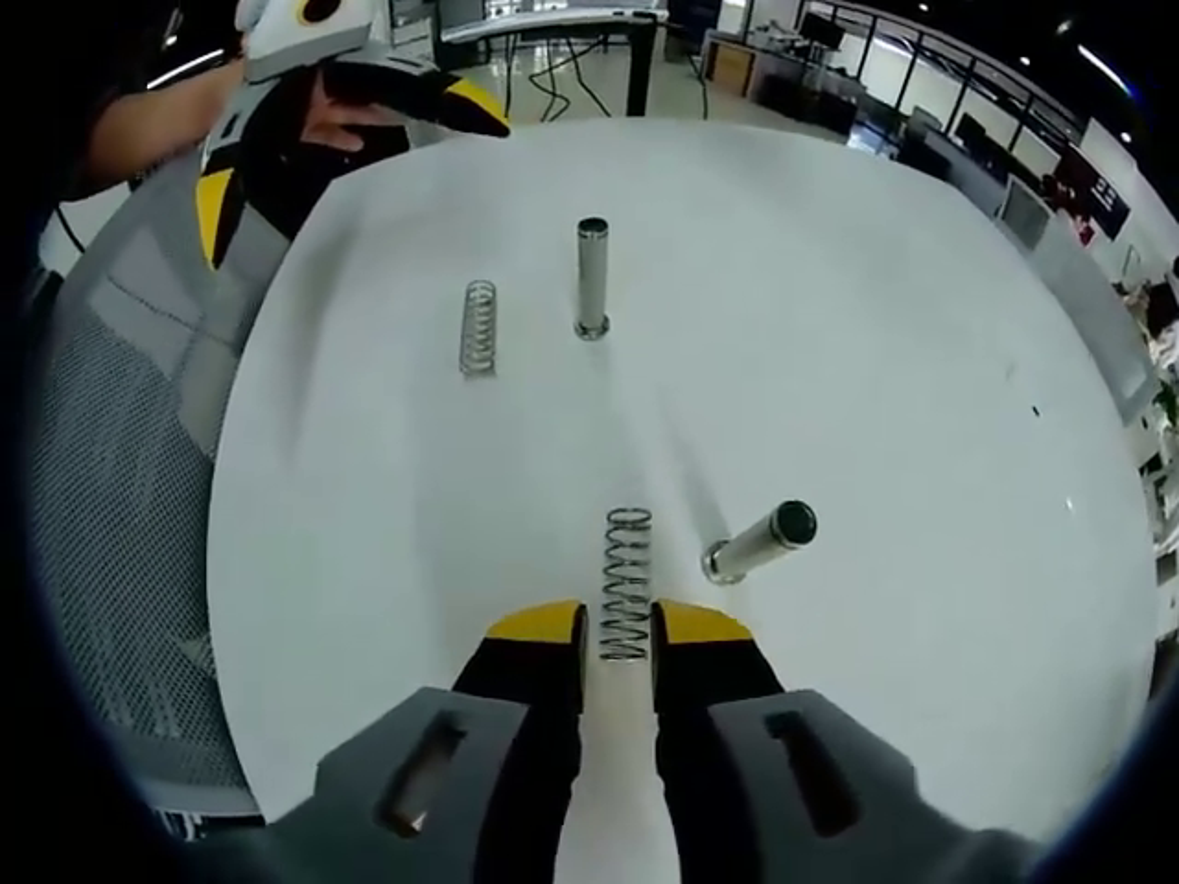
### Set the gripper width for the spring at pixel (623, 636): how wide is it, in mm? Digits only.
15

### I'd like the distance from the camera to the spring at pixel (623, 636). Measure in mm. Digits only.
117

